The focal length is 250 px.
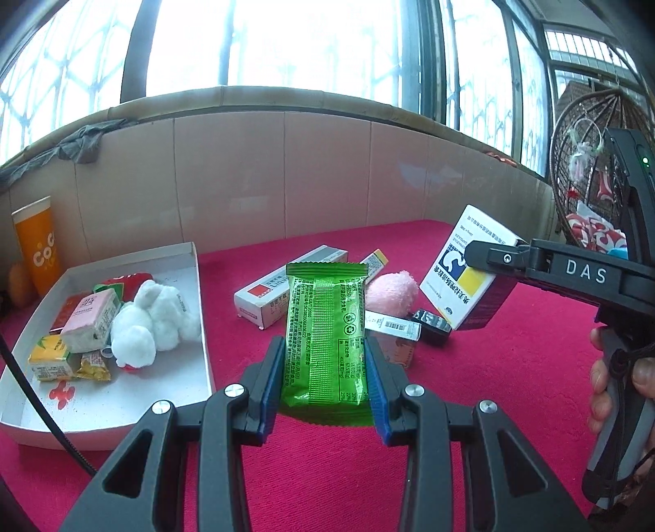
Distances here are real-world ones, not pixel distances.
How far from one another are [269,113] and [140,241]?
318 millimetres

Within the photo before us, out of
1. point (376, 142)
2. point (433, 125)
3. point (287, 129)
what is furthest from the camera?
point (433, 125)

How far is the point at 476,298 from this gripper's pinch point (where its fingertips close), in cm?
10.5

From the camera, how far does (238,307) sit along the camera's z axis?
0.260 metres

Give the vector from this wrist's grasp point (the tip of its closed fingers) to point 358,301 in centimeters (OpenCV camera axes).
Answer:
(1.8, -2.2, 0.1)

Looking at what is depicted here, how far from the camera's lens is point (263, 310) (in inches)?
9.48

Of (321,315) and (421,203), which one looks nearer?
(321,315)

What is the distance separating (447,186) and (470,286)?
631 mm

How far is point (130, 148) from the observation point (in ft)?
0.916

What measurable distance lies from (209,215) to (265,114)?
20.4 centimetres

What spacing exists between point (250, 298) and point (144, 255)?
22.7 cm

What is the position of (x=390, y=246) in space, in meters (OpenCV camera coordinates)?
(0.125, -0.058, 0.463)

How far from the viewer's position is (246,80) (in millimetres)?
482

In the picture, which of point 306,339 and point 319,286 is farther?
point 319,286

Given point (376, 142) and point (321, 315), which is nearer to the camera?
point (321, 315)

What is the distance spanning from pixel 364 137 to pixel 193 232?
39.2 cm

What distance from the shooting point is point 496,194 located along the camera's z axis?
2.718 feet

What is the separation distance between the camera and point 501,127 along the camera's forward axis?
3.359 ft

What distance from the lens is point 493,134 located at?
101.9 centimetres

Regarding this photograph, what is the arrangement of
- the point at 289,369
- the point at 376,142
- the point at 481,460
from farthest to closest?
1. the point at 376,142
2. the point at 289,369
3. the point at 481,460

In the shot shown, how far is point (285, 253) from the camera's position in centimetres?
42.4

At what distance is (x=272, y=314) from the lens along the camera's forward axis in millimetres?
252

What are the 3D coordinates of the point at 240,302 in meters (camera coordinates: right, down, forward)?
(-0.086, 0.026, 0.253)

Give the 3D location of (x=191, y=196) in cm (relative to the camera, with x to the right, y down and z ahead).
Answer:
(-22.4, -13.7, 37.0)

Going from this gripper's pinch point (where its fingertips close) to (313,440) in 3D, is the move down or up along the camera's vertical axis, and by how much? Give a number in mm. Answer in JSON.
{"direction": "down", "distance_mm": 76}

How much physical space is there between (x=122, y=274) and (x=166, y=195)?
0.148 metres

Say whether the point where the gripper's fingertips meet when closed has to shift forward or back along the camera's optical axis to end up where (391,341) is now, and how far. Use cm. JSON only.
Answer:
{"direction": "forward", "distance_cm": 6.0}
